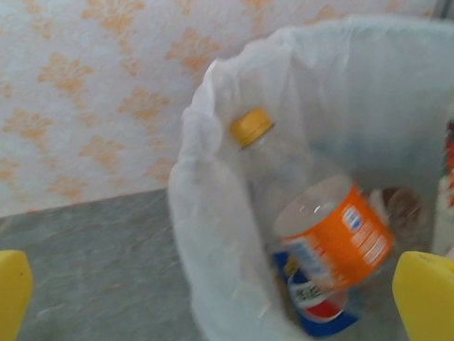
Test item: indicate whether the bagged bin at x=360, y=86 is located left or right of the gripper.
right
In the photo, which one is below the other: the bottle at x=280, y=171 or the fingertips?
the fingertips
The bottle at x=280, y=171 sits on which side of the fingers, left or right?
right
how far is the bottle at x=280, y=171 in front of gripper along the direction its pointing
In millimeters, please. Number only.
171
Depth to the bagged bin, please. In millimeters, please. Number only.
313
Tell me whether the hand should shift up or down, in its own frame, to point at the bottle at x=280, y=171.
down
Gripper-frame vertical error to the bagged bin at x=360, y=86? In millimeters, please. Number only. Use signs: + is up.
-31
